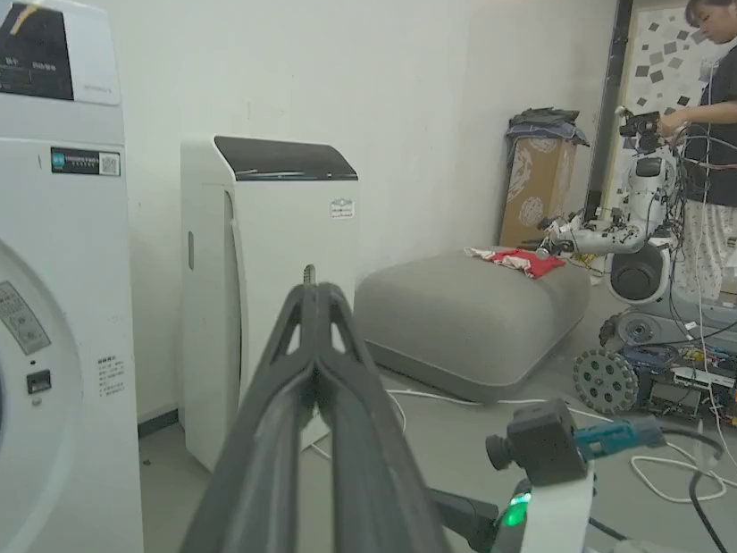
A straight line from the grey cushion at <470, 318> to the surface at <76, 357> would be 1176 millimetres long.
A straight line from the surface at <37, 340> to the surface at <165, 219> would be 643 millimetres long.
A straight line from the surface at <331, 254> to the surface at <77, 421> would be 612 millimetres long.
A straight line from the surface at <127, 498> to the surface at <26, 1> would be 558 millimetres long.
Between the surface at <331, 254> and the grey cushion at <470, 318>, the more distant from the lens is the grey cushion at <470, 318>.
The surface at <76, 357> has a depth from the camera of 432 millimetres.
Of the surface at <77, 421> and the surface at <127, 498>, the camera is closer to the surface at <77, 421>.
